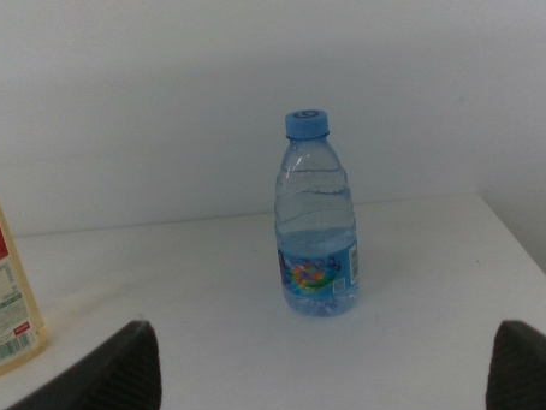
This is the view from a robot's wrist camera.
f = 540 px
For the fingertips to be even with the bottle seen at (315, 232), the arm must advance 28.4 cm.
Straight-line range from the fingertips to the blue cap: 28.8 cm.
